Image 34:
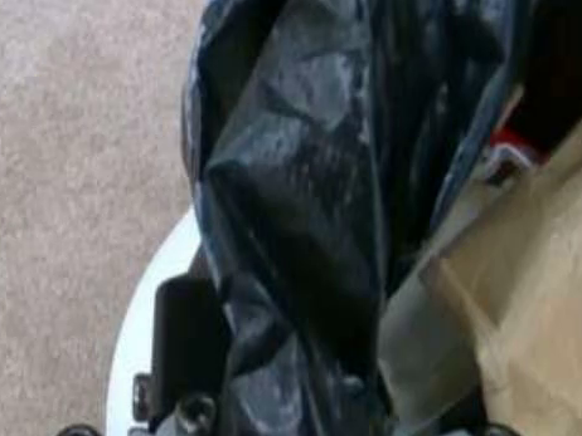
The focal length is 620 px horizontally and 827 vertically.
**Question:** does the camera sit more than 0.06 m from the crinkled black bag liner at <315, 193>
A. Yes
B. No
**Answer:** A

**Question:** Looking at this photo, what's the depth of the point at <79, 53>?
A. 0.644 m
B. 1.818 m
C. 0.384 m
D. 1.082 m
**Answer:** A

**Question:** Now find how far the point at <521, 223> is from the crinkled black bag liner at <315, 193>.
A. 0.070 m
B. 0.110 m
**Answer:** A

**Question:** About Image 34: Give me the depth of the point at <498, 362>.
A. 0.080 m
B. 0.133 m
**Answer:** B

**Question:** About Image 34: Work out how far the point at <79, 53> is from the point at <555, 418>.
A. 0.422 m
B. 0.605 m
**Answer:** B

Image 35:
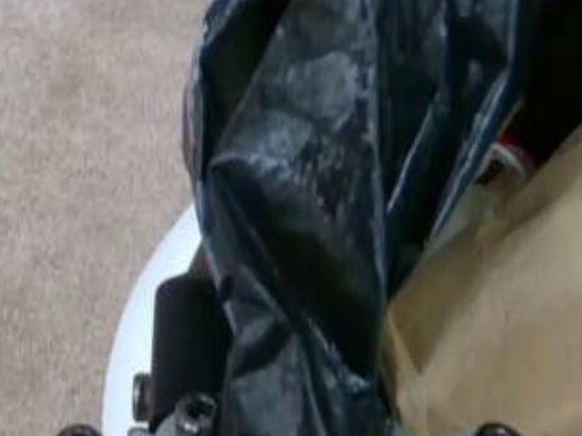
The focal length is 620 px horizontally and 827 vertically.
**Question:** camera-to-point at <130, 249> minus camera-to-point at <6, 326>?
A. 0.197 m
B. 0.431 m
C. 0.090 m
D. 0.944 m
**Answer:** C

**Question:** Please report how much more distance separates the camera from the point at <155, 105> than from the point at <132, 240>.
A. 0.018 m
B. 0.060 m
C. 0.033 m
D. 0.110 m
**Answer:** D

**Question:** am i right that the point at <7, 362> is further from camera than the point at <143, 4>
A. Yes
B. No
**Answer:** B

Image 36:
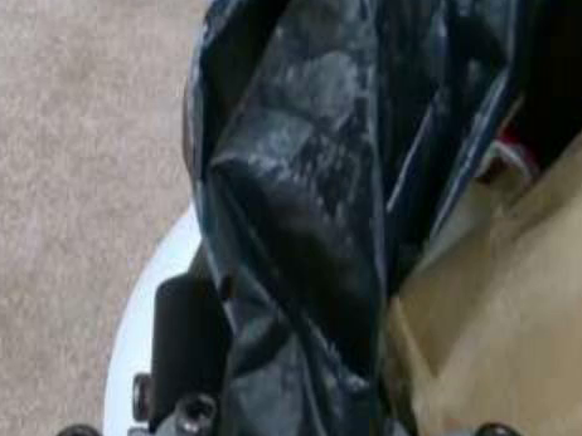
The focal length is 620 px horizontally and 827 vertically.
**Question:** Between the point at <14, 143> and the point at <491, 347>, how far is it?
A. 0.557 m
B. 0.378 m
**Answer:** A

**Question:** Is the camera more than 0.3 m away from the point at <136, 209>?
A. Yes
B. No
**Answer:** A

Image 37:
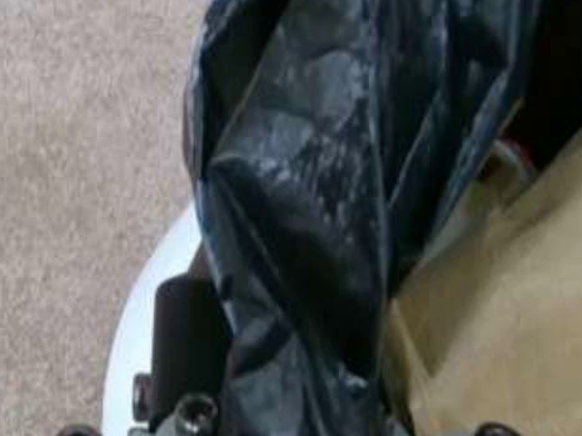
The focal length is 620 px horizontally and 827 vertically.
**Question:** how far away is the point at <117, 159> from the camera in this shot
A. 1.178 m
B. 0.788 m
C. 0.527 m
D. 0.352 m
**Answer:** C

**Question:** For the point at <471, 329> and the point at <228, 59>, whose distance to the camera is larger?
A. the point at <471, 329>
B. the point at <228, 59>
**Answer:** A

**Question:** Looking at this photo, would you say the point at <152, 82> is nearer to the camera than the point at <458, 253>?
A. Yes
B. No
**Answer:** B

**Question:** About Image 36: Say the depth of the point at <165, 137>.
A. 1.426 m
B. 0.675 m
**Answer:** B

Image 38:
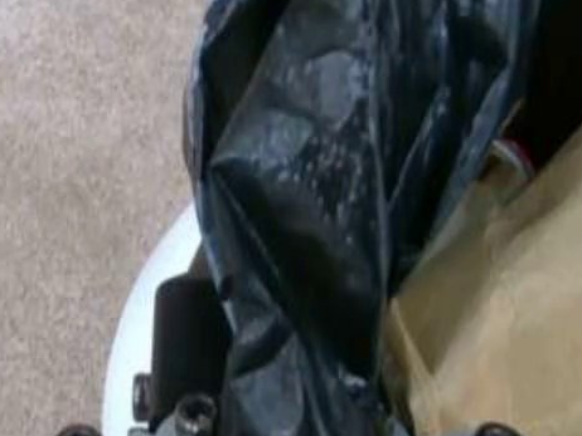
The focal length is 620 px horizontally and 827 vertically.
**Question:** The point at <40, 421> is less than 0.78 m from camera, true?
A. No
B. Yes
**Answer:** B

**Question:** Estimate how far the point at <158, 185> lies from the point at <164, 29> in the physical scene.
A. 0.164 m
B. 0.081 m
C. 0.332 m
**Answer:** A

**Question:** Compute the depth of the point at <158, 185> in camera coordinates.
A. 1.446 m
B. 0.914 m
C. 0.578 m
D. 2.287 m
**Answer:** C

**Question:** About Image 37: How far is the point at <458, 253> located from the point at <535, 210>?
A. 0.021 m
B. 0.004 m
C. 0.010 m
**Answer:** A

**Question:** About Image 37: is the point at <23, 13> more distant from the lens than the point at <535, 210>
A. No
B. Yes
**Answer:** B

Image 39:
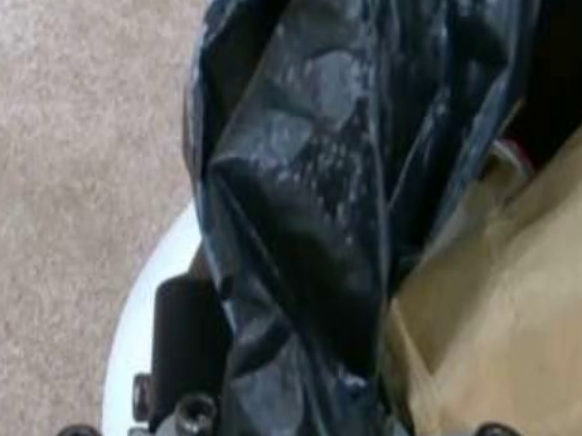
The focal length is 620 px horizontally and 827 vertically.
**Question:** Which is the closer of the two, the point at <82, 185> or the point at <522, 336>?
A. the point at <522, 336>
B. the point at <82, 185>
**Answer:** A

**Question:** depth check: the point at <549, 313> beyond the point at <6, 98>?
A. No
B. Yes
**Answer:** A

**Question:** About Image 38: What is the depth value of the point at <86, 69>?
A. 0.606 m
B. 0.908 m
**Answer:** A

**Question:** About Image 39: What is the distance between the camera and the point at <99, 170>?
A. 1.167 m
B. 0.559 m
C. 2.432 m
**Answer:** B

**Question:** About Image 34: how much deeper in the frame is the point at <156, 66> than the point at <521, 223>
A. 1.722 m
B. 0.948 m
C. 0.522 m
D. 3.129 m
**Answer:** C

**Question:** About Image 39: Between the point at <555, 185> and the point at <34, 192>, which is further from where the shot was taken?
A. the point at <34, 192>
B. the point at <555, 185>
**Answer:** A

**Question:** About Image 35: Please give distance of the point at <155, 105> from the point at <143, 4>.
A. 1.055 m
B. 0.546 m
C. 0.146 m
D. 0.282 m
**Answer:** C

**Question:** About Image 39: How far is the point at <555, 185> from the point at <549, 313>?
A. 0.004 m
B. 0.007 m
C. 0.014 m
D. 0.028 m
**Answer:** D

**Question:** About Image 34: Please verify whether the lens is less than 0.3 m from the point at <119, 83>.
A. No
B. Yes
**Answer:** A

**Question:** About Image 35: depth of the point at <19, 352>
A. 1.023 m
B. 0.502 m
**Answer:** B

